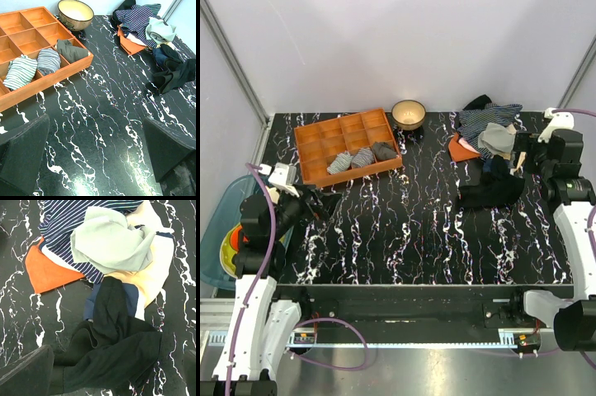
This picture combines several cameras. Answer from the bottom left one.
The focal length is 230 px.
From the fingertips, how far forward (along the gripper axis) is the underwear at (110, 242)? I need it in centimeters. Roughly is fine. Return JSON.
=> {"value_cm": 26}
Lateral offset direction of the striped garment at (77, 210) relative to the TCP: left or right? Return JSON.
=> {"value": "left"}
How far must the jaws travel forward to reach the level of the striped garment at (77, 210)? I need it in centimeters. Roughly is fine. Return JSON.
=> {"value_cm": 33}
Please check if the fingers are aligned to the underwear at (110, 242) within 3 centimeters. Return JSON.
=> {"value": false}
